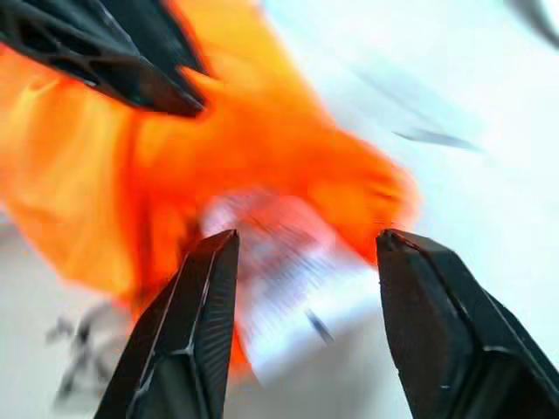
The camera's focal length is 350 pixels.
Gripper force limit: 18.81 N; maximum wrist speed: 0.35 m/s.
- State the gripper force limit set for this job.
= 18.81 N
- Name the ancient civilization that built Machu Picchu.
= The Inca civilization built Machu Picchu.
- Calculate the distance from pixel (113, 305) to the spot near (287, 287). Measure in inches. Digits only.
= 2.5
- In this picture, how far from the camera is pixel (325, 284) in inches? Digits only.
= 4.9
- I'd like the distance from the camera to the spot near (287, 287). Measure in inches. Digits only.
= 4.8
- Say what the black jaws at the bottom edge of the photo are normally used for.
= They are normally used for gripping and holding objects.
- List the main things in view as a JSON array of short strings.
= ["black gripper fingers", "crumpled orange material", "pale shiny item", "black object at the top left", "whitish surface"]
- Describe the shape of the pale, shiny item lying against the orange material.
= Roughly rectangular, with a rounded top
